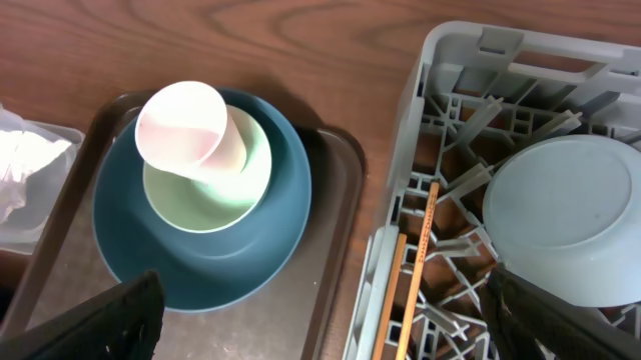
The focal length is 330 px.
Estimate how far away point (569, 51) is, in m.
0.234
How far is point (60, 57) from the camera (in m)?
0.400
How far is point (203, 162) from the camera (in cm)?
24.6
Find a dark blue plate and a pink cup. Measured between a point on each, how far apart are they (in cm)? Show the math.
Dark blue plate: pixel (216, 265), depth ≈ 31.3 cm
Pink cup: pixel (190, 144), depth ≈ 27.8 cm
Difference in the image plane ≈ 11.4 cm
Depth difference = 31.3 - 27.8 = 3.5 cm
Straight-line distance = √(difference in the image plane² + depth difference²) = √(11.4² + 3.5²) = 11.9 cm
